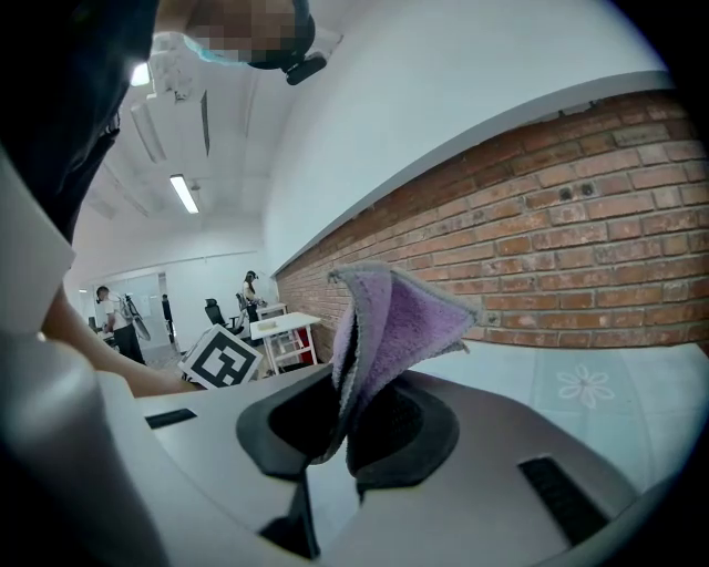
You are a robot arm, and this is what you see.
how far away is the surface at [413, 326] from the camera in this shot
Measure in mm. 75 millimeters
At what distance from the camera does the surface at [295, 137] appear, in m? 1.322 meters
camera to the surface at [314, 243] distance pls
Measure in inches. 55.5 inches
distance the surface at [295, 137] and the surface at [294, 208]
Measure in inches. 29.4 inches
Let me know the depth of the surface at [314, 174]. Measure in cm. 107.7 centimeters
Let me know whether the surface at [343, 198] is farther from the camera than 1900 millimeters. nope
